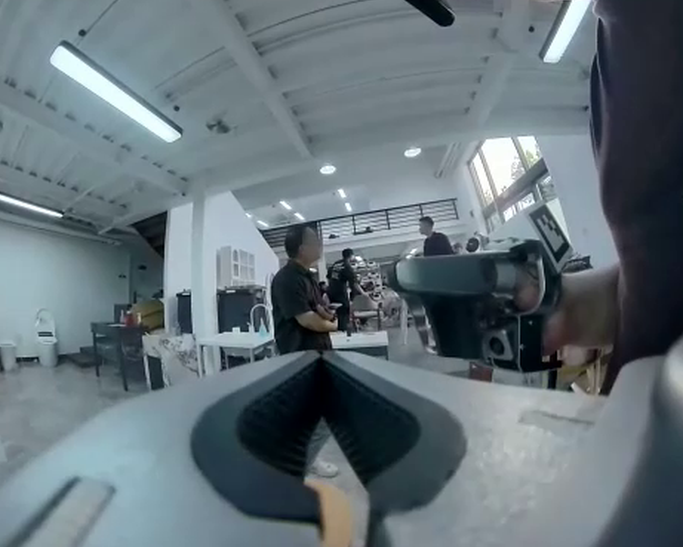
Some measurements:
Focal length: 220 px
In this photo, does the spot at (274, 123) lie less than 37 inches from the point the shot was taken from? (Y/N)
N
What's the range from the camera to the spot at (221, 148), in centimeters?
Approximately 205.4 centimeters
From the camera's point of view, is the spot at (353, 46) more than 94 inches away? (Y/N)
N
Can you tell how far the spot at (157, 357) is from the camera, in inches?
Approximately 75.1 inches
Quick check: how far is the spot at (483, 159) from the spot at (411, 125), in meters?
Approximately 4.859 meters
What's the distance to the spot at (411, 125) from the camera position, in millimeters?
Approximately 2054 millimeters
